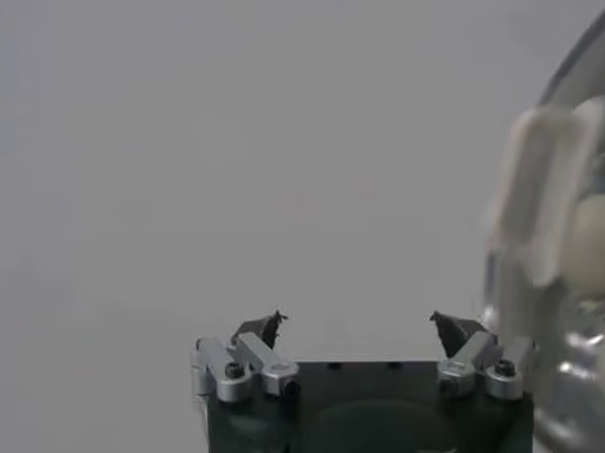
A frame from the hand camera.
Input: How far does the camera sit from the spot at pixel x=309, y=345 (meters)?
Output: About 0.494 m
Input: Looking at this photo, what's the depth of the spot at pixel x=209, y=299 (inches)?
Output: About 20.4 in
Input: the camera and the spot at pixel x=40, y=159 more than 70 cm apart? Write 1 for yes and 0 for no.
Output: 0
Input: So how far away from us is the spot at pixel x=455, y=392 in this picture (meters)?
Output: About 0.148 m
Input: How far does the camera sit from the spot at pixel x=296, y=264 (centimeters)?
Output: About 50.6 cm
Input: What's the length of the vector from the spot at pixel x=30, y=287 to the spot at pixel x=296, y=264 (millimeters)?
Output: About 323 mm
